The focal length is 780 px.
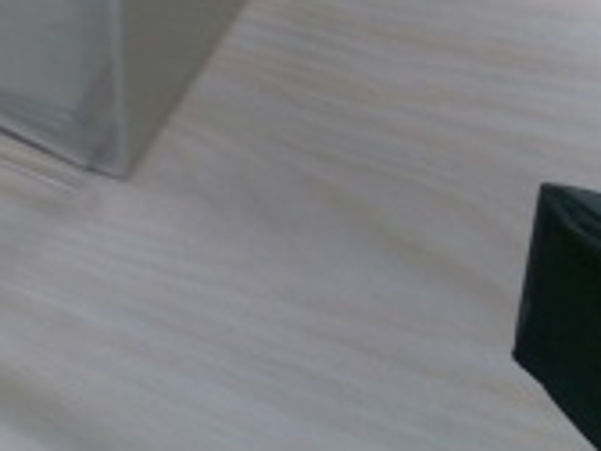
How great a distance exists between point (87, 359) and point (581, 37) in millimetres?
166

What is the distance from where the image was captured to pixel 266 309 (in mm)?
185

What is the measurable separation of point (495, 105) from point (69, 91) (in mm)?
119

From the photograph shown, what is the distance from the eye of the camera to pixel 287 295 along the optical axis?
0.616 feet

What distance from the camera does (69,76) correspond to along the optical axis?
0.731ft

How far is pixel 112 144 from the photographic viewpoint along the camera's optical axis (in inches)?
7.88

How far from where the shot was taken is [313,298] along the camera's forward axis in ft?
0.61

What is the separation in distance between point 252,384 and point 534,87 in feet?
0.38

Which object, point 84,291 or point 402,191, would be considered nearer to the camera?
point 84,291

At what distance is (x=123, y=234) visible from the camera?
19.4 cm

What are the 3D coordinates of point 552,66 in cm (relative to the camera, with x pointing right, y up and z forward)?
(6.9, 4.5, 23.2)

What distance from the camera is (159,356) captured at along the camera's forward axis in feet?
0.58

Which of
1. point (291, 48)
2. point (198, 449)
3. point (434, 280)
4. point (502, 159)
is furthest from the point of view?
point (291, 48)

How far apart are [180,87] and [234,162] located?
2.9 centimetres

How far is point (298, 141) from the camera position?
0.21 metres

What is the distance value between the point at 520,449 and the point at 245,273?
0.07m

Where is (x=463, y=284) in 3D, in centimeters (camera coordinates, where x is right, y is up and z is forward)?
(3.6, -1.3, 19.2)

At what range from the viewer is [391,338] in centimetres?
18.3

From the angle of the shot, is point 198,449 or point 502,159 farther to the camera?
point 502,159

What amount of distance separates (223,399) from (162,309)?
0.03 metres

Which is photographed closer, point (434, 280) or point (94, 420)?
point (94, 420)

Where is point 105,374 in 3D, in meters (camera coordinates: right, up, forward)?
(-0.045, -0.034, 0.174)

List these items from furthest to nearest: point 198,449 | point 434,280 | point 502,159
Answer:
point 502,159, point 434,280, point 198,449
